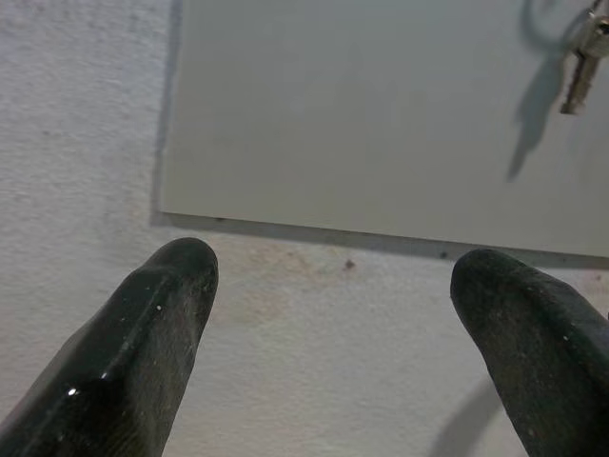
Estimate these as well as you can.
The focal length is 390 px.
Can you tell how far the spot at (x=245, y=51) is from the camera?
15.6 centimetres
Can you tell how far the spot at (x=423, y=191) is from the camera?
19.7 centimetres
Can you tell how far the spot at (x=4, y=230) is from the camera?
16.4 centimetres
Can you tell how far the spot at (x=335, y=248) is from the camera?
20.1 centimetres
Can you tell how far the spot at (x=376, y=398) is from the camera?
24.8 centimetres
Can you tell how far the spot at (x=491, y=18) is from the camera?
17.1 centimetres
